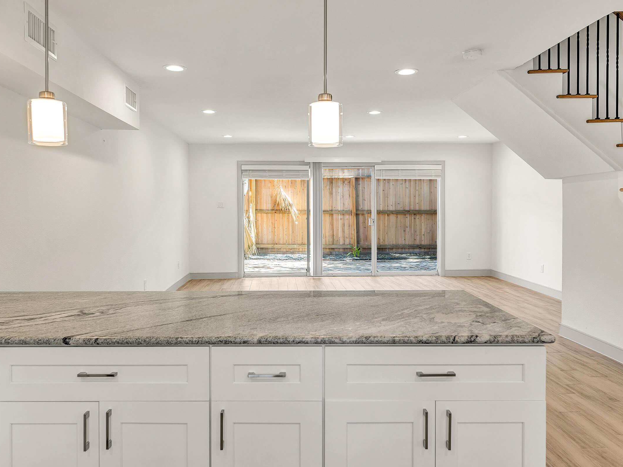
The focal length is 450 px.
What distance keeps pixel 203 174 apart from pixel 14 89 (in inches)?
201

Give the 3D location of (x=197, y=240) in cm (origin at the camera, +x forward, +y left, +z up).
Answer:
(788, 200, -13)

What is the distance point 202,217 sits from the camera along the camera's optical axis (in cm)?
787

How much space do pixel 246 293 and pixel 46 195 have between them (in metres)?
1.94

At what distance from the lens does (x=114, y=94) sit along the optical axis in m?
3.47

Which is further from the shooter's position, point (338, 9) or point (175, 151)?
point (175, 151)

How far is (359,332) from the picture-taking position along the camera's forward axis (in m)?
1.55

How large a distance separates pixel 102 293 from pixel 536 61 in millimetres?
3919

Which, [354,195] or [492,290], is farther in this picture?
[354,195]

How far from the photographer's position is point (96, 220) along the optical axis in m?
4.03

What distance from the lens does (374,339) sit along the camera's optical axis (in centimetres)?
150

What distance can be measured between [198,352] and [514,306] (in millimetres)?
5067

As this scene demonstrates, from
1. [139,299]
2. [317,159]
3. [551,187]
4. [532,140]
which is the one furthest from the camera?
[317,159]

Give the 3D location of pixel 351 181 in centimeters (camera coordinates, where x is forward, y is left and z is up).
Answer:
(816, -72, 93)

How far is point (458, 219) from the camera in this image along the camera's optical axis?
8102mm

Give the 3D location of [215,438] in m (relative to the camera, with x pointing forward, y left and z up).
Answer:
(1.50, 0.32, -0.69)

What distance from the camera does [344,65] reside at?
3.60 m

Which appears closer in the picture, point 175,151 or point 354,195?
point 175,151

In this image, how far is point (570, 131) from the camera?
3.64 meters

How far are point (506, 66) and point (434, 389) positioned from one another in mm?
3037

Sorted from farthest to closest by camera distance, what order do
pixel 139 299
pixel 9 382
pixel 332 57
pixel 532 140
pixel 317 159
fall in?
1. pixel 317 159
2. pixel 532 140
3. pixel 332 57
4. pixel 139 299
5. pixel 9 382

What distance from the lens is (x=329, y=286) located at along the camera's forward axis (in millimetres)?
7071

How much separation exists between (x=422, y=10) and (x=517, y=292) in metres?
5.09
